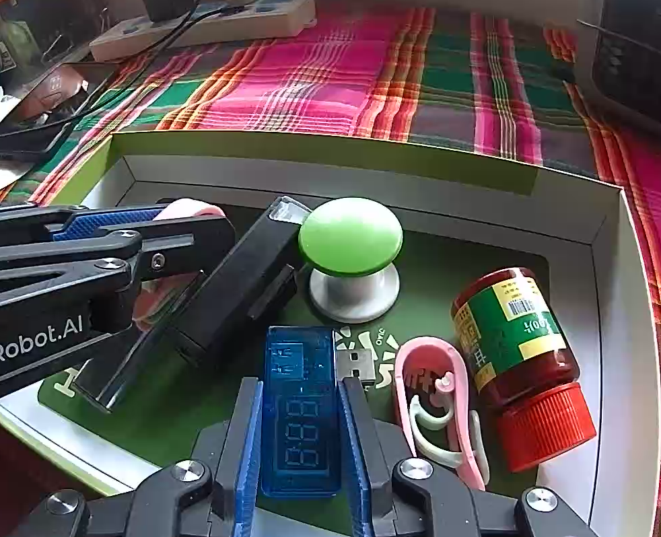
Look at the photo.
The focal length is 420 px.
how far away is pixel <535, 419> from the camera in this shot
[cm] Around 9.4 cm.
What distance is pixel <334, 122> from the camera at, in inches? Roughly 9.1 in.
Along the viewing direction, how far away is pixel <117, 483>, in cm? I'd estimate 11.1 cm.
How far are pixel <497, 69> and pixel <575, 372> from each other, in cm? 25.8 cm or so.
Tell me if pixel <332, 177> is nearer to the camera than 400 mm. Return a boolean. true
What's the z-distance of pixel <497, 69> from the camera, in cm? It's about 27.3 cm away.
